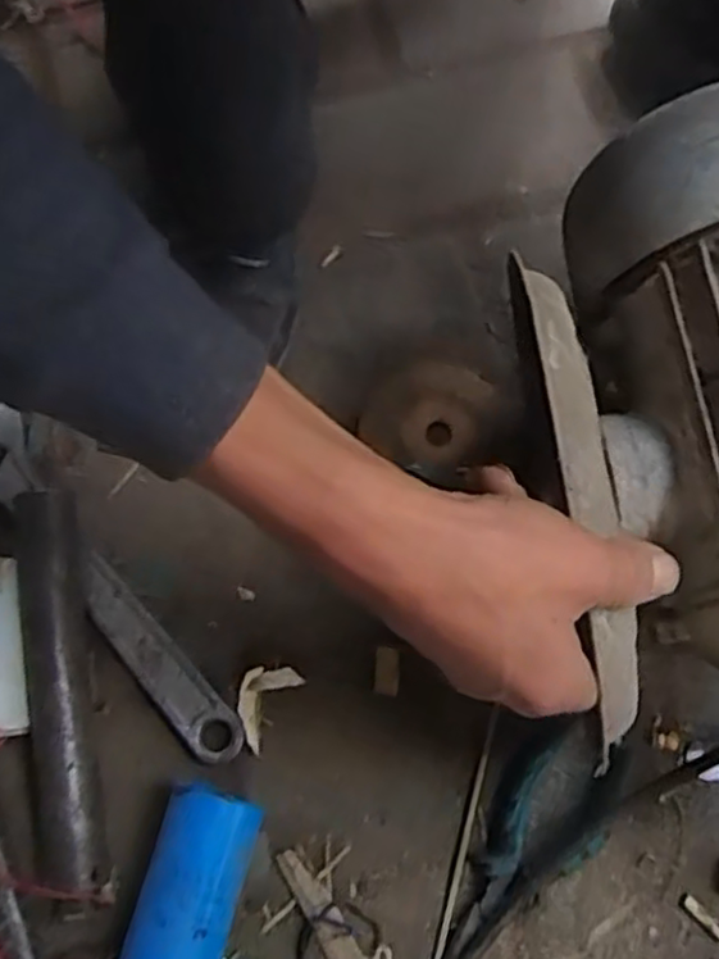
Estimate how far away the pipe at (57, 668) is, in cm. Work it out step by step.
Endpoints: (41, 491), (75, 893)
Physical size ≈ 22.1 cm
Apparent size = √((75 - 41)² + (893 - 491)²) = 403 px
Focal length ≈ 840 px
Depth = focal length · physical size / apparent size = 840 · 22.1 / 403 = 46.1 cm
